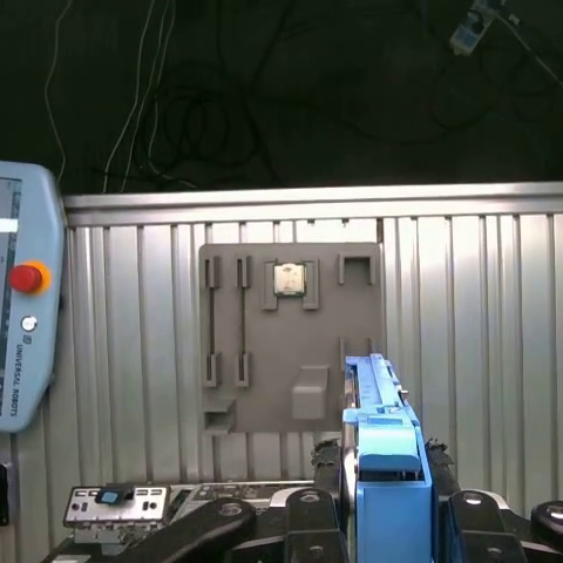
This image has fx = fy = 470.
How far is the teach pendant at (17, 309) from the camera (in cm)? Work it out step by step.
True span ≈ 29.3 cm
Endpoints: (17, 163), (17, 432)
Span in the image = 432 − 163 = 269 px
Distance = focal length × true span ÷ span in the image = 470 × 29.3 ÷ 269 = 51.2 cm
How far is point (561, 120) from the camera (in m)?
1.359
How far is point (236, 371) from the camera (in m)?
0.513
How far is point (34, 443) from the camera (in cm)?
54.0
